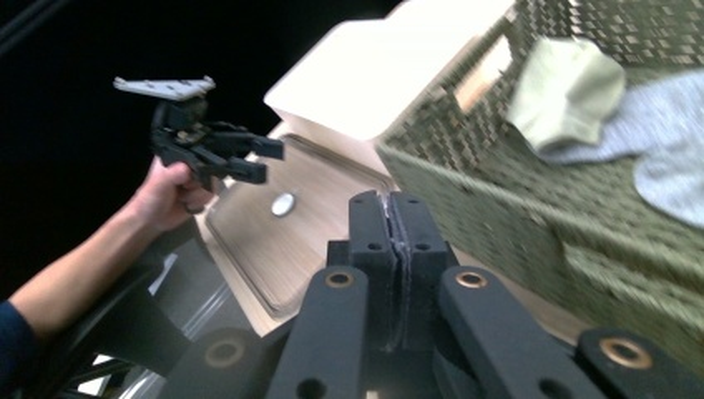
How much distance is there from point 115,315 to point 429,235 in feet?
1.79

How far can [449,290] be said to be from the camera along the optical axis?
6.7 cm

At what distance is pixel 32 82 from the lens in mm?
1015

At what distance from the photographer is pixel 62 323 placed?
47.0 cm

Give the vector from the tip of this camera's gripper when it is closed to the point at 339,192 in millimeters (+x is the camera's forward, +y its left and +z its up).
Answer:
(349, 24, 14)

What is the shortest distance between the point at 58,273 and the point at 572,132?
601 mm

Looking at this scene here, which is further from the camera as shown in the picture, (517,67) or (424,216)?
(517,67)

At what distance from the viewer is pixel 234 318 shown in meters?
1.33

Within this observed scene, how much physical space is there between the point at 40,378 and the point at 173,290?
127.3cm

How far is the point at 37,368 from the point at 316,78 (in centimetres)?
56.2

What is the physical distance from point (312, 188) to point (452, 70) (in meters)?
0.26

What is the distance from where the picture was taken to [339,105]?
544 mm

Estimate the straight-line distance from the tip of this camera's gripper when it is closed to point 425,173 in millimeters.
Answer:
144

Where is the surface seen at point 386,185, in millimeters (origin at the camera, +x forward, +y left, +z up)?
(425, -41, 15)

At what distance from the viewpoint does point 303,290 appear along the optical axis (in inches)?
15.30

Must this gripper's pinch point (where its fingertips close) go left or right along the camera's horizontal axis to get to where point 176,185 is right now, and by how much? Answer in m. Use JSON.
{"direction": "left", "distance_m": 0.210}

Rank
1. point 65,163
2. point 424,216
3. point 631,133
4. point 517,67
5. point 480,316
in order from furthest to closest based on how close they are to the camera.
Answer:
point 65,163 → point 517,67 → point 631,133 → point 424,216 → point 480,316

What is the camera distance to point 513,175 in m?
0.34

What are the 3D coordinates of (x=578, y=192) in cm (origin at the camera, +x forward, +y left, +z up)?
(29.7, -18.8, 0.5)

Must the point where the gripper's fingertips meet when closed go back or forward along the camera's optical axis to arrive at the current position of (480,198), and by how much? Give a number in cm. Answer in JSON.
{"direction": "forward", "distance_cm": 10.6}

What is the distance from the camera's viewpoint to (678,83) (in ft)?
0.98

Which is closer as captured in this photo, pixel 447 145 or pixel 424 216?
pixel 424 216

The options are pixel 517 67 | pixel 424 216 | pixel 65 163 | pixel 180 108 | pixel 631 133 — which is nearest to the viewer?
pixel 424 216

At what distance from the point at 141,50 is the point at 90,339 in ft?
3.22

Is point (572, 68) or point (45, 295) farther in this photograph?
point (45, 295)

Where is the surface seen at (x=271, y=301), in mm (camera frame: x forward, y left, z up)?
(404, 89, -116)

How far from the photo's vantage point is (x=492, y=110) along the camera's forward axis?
34.8cm
